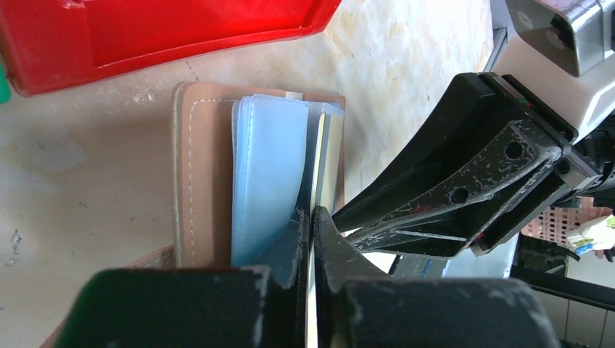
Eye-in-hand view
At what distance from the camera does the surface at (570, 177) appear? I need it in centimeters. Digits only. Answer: 14.0
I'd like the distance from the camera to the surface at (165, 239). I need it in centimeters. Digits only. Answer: 13.3
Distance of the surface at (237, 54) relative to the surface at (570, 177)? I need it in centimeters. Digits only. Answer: 16.4
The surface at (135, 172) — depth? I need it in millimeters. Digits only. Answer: 122
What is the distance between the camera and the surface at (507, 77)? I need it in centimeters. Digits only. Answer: 16.2
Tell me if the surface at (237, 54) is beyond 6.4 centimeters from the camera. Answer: Yes.
